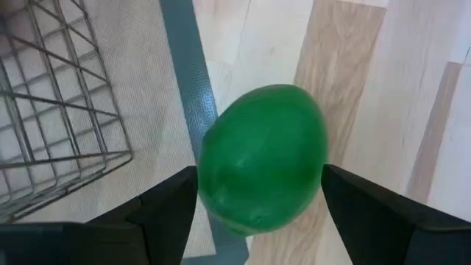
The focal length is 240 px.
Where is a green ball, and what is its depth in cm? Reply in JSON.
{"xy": [263, 155], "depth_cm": 11.1}
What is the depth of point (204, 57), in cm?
17.6
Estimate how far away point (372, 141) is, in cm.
15.9
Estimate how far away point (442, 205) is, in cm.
15.4
